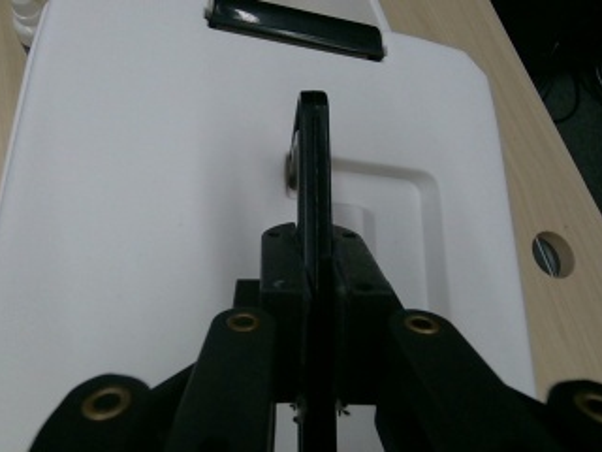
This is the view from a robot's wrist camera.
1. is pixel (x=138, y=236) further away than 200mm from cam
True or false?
False
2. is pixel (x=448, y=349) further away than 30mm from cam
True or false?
True
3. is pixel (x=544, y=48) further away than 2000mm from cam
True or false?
False
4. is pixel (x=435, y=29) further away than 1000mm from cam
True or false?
False
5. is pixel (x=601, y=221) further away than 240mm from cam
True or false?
True
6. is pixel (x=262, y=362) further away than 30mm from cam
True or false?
True
